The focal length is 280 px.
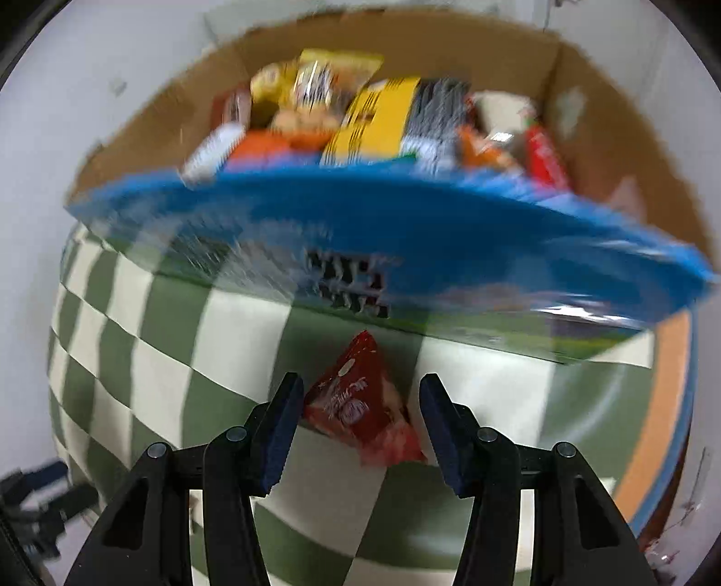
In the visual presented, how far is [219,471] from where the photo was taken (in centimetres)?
5.5

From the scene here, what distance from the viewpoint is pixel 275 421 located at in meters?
0.080

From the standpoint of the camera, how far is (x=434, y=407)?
9.0 cm

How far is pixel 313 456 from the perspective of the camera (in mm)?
138

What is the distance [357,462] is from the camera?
0.131m

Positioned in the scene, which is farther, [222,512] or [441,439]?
[441,439]

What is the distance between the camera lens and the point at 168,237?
106mm

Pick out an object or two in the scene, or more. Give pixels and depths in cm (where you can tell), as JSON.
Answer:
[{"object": "green-and-white checked cloth", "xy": [148, 344], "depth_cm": 19.0}, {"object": "red triangular snack packet", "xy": [363, 408]}, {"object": "cardboard box", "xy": [407, 235], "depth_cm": 6.6}]

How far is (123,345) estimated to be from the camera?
0.196 metres

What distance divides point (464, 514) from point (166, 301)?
0.260 metres

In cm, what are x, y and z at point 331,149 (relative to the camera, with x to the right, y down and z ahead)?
(-2.0, -10.1, 18.0)

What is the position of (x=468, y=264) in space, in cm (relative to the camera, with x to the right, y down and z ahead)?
(2.8, -0.8, 6.9)

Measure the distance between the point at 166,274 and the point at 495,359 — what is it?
241 mm

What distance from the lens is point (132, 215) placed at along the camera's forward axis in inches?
3.49

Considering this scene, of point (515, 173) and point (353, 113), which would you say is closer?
point (515, 173)

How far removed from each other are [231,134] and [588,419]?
0.962 feet

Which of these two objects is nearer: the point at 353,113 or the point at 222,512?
the point at 222,512

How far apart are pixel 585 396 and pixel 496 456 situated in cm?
10.5
